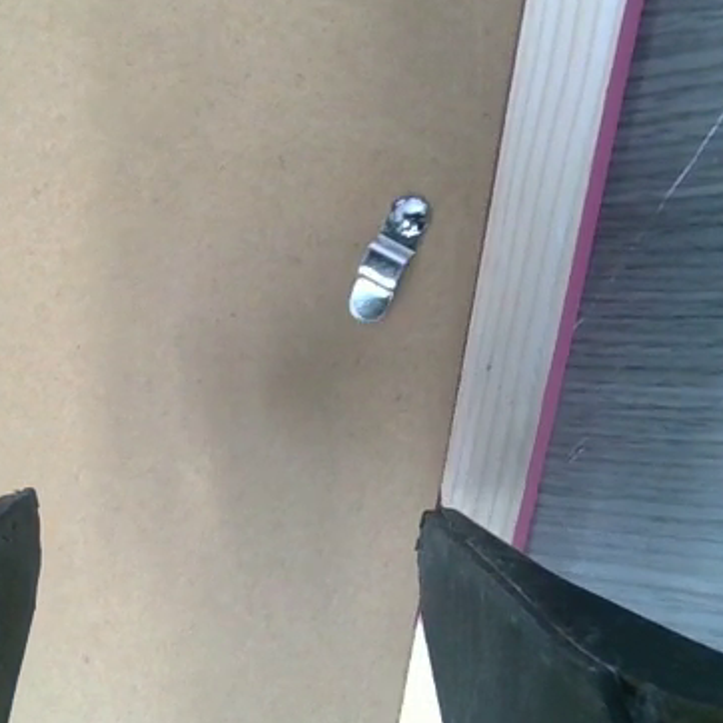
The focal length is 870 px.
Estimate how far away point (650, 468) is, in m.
0.157
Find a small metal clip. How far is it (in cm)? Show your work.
Location: (390, 254)
Endpoints: (358, 320), (417, 195)
Size in the image = √((417 - 358)² + (320 - 195)²) = 138 px
Actual size ≈ 2.6 cm
Depth = focal length · actual size / size in the image = 870 · 2.6 / 138 = 16.4 cm
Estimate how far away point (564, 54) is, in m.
0.137
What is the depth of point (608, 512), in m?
0.163
